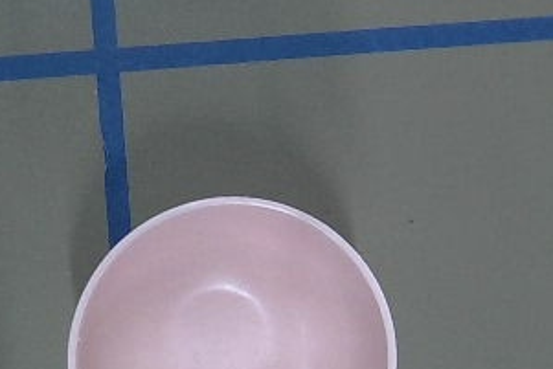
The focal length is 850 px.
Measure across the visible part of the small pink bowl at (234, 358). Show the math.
Real size ≈ 12.3 cm
Edges: (68, 360), (395, 360)
Apparent size = 395 - 68 = 327 px
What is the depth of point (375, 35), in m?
0.366
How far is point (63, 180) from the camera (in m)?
0.366
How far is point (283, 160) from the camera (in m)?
0.370
